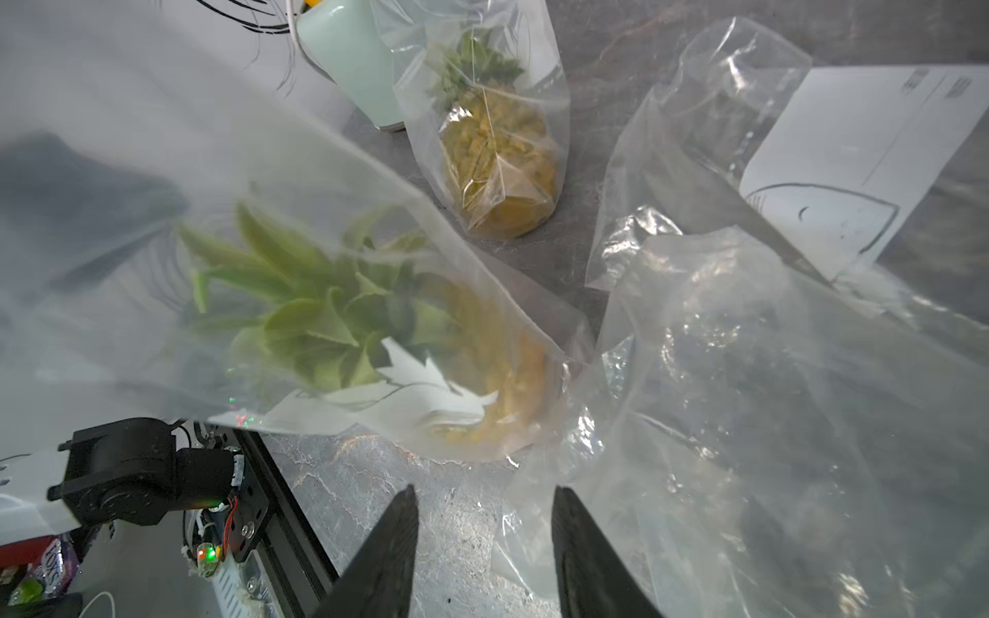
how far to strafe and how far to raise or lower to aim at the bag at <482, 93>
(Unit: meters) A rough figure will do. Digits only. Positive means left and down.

0.00, -0.11

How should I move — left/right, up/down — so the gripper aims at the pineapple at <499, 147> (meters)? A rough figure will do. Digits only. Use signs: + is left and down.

-0.01, -0.07

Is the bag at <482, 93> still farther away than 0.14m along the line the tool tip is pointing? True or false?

true

